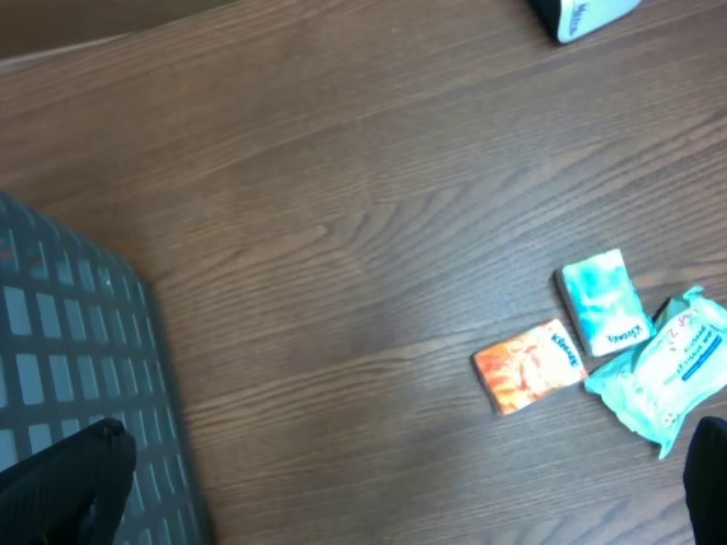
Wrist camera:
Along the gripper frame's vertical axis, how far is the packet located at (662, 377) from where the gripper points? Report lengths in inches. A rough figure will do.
Down: 6 in.
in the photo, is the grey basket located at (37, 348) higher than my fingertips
Yes.
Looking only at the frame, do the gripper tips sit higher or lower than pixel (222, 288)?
Lower.
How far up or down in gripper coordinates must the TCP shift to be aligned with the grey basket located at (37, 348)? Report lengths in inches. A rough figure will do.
Down: 3 in.
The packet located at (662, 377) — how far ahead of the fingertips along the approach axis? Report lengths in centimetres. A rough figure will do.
Roughly 23 cm.
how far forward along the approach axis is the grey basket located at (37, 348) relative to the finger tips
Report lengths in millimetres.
Roughly 140 mm.
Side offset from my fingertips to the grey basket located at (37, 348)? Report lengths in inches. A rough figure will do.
Left: 7 in.
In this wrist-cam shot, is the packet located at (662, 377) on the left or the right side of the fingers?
Right.
